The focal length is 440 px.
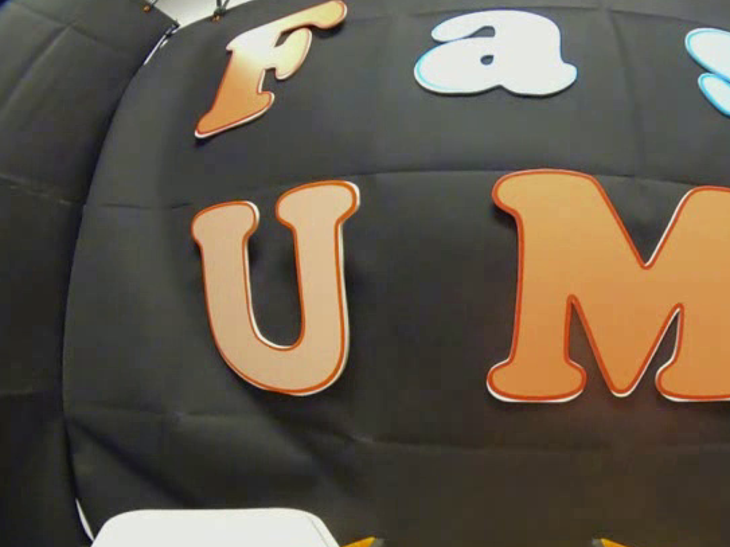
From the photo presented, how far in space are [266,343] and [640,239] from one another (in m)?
0.511

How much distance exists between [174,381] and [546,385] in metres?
0.551

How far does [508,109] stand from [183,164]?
1.759 feet

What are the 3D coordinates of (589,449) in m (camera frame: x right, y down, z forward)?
(0.268, 0.243, 0.431)

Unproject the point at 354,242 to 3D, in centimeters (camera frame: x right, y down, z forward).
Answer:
(-1.5, -4.6, 56.4)

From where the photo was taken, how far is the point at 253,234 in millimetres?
625

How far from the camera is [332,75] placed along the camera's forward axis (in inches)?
25.02

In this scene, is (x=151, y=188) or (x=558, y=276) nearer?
(x=558, y=276)

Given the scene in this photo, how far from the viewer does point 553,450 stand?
0.447 m

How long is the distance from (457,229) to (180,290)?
1.440 feet

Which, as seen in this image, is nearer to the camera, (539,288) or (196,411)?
(539,288)

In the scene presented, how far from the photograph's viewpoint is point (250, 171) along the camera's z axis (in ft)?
2.133

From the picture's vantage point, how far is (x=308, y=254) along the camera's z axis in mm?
579

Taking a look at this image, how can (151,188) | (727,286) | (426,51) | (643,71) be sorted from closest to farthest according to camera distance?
(727,286)
(643,71)
(426,51)
(151,188)

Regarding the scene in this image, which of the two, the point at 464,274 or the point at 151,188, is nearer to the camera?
the point at 464,274

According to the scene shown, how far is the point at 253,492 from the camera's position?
586 millimetres

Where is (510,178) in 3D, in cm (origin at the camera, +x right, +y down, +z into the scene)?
(16.9, -13.7, 49.6)

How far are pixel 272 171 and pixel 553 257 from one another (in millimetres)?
427

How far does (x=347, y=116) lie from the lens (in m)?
0.608

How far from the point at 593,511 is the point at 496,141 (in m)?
0.575

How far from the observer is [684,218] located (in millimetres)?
409

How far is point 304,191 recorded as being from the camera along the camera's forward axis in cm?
59.7

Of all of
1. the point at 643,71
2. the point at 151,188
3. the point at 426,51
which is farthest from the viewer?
the point at 151,188
